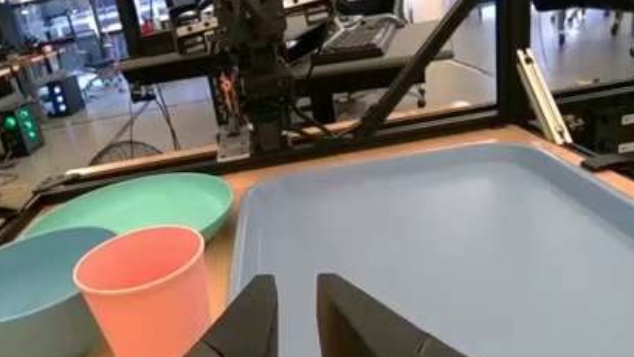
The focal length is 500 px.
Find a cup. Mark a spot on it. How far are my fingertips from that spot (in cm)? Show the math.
Where the fingertips would meet: pixel (290, 290), depth ≈ 11.0 cm
Cup: pixel (141, 320), depth ≈ 28.9 cm
Ahead = object depth − fingertip depth = 28.9 − 11.0 = 17.9 cm
Right of the fingertips ≈ -6.9 cm
Down from the fingertips ≈ 4.9 cm
Total distance = √(ahead² + right² + down²) = √(17.9² + (-6.9)² + 4.9²) = 19.8 cm
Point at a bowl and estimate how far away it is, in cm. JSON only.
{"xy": [17, 287], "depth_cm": 44.9}
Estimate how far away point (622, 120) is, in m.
0.734
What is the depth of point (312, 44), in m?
1.290
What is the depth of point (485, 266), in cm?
41.6
